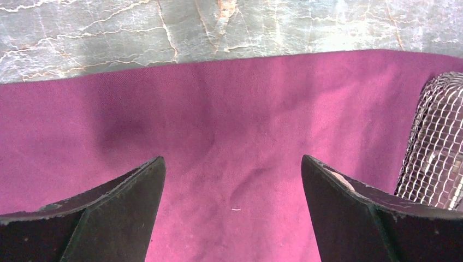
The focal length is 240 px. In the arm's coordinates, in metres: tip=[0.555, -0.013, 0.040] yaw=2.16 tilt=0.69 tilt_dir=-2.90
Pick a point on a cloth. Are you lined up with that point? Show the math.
Cloth: pixel (232, 117)
Where the gripper would land, going straight down: (224, 150)
Offset right in the picture ≈ 0.007 m
Offset up in the picture ≈ 0.024 m
Picture right, in the arm's axes = (cos(yaw), sin(yaw)) = (cos(2.16), sin(2.16)) = (-0.556, 0.831)
Picture up, in the arm's axes = (-sin(yaw), cos(yaw)) = (-0.831, -0.556)
Move = offset right × picture right + offset up × picture up = 0.007 × (-0.556, 0.831) + 0.024 × (-0.831, -0.556) = (-0.024, -0.008) m
Target = tip + move = (0.555, -0.013) + (-0.024, -0.008) = (0.531, -0.021) m
Length of the move = √((-0.024)² + (-0.008)²) = 0.025 m
Lined up (within 0.02 m)? 0.025 ≥ 0.02, so no
